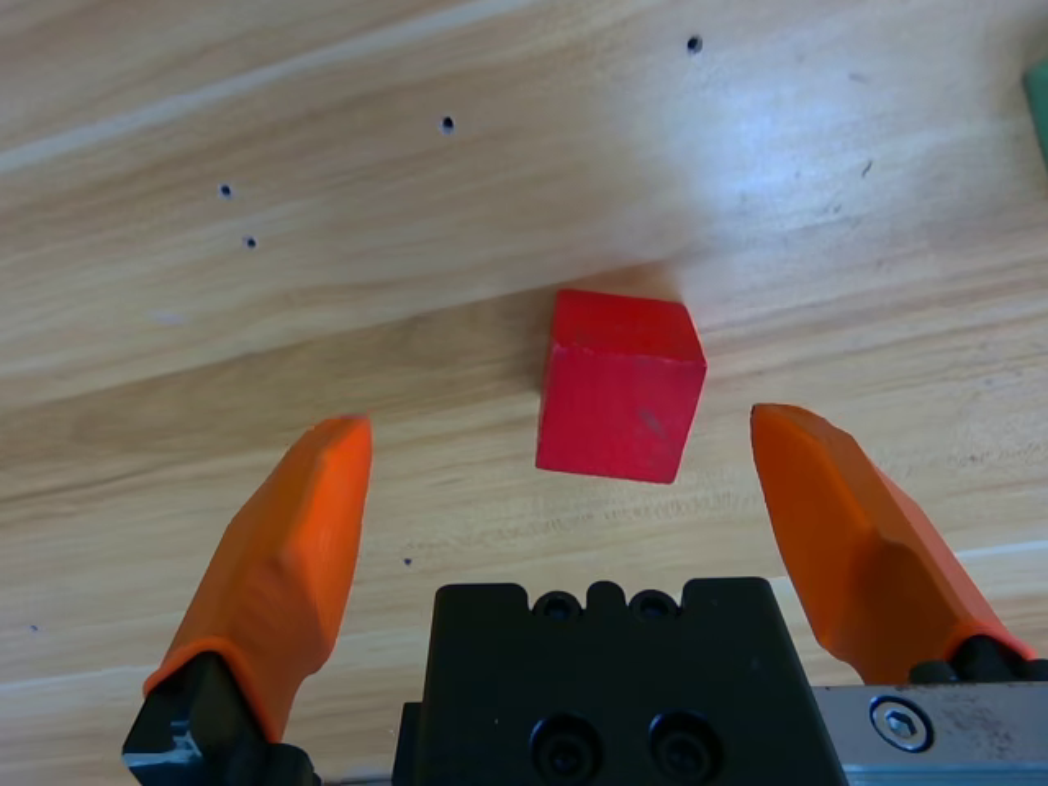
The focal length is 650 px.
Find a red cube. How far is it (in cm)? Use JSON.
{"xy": [624, 364], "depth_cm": 16.6}
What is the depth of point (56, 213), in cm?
19.7
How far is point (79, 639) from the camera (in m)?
0.30
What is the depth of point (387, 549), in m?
0.26
